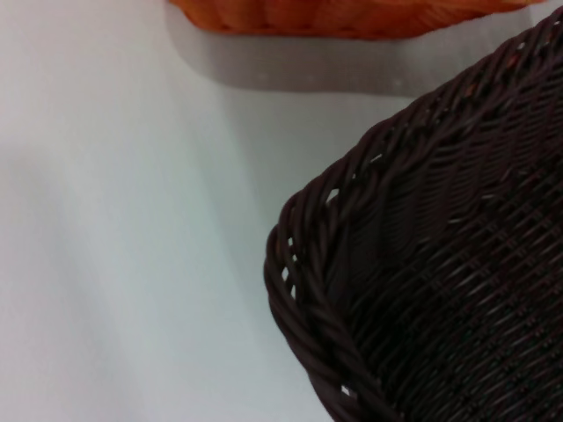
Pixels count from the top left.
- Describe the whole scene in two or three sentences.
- A dark brown woven basket with a braided rim fills the right side of the view, and its visible interior looks empty. Part of an orange object shows at the top edge, casting a soft shadow. Both are on a plain whitish surface.
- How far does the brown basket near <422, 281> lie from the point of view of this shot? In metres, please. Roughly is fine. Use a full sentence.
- The distance between the lens and the brown basket near <422, 281> is 0.25m.
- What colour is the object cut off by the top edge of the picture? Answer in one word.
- Orange
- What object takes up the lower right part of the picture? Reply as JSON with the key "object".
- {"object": "woven basket"}
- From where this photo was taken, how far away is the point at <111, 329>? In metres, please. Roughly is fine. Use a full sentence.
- The camera sees the point at <111, 329> at a depth of 0.23m.
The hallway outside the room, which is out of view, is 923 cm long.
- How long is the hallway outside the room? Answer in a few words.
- 923 cm
